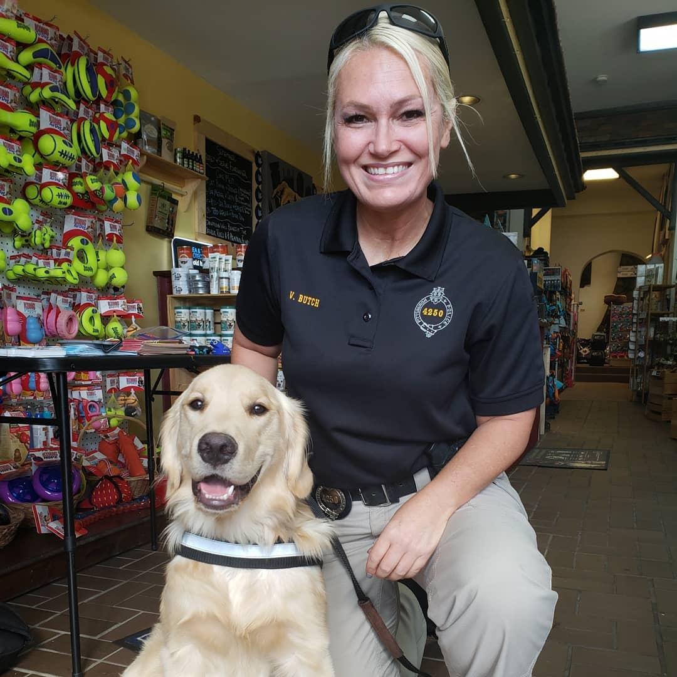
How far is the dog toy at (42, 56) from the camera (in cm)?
318.2
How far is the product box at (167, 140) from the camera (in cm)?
446.5
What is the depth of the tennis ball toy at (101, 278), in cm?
373.2
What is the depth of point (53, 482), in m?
3.03
